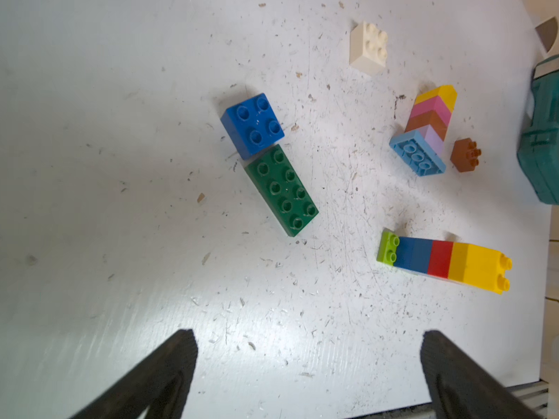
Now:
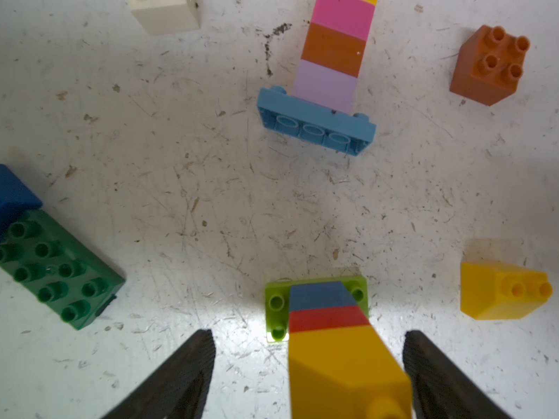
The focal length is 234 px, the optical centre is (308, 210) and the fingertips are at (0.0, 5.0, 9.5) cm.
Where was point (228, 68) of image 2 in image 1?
[379, 105]
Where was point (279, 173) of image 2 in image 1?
[391, 173]
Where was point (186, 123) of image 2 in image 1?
[357, 126]
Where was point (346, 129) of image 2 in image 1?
[436, 163]
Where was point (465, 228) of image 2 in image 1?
[447, 226]
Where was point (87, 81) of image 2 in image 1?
[314, 73]
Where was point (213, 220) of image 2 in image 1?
[361, 189]
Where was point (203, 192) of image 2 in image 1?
[359, 170]
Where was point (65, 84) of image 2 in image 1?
[302, 68]
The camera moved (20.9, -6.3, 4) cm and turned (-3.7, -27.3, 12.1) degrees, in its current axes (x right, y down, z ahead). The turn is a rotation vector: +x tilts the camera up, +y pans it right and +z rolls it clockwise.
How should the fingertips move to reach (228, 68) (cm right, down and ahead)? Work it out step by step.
Match in image 1: (379, 105)
Lens distortion: small
With the camera's turn undone = (379, 105) rotated by (3.7, 27.3, -12.1) degrees = (502, 19)
Parallax in x = 502 - 228 = 274 px
Pixels from centre = 502 - 308 = 194 px
Depth = (focal length * move right - pixels from centre * move ahead) / parallax = (234 * 20.9 - 194 * 4) / 274 = (4890.6 - 776) / 274 = 4114.6 / 274 = 15.0 cm
Right of the camera: about -5.2 cm
Down from the camera: about -8.5 cm
Offset = (right, down, depth) - fingertips = (-5.2, -8.5, 15.0) - (0.0, 5.0, 9.5) = (-5.2, -13.5, 5.5) cm
Would the fingertips close on that exact spot? no
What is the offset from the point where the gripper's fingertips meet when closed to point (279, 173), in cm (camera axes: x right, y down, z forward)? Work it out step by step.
Match in image 1: (391, 173)
Lens distortion: small
With the camera's turn undone = (391, 173) rotated by (3.7, 27.3, -12.1) degrees = (542, 103)
Parallax in x = 542 - 279 = 263 px
Pixels from centre = 542 - 308 = 234 px
Depth = (focal length * move right - pixels from centre * move ahead) / parallax = (234 * 20.9 - 234 * 4) / 263 = (4890.6 - 936) / 263 = 3954.6 / 263 = 15.0 cm
Right of the camera: about -1.9 cm
Down from the camera: about -2.2 cm
Offset = (right, down, depth) - fingertips = (-1.9, -2.2, 15.0) - (0.0, 5.0, 9.5) = (-1.9, -7.2, 5.5) cm
Would the fingertips close on that exact spot? no
